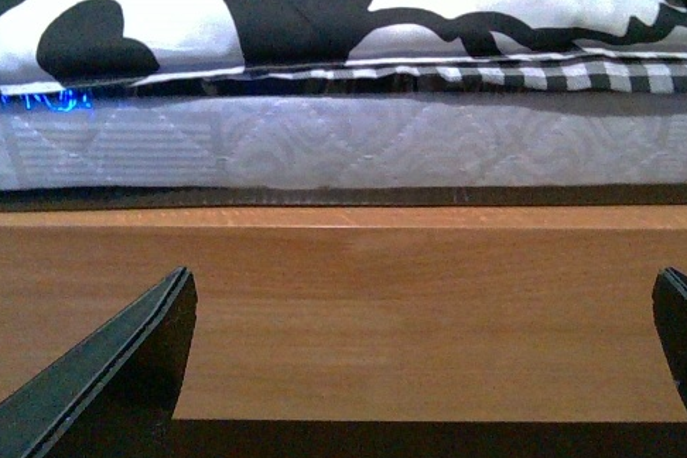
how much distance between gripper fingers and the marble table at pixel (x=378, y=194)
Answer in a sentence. I can't find the marble table in this picture.
How far is it from the fingertips to the bed rail at pixel (x=417, y=301)? Tell me briefly. Approximately 20.5 cm.
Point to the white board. This image doesn't seem to have a white board in it.
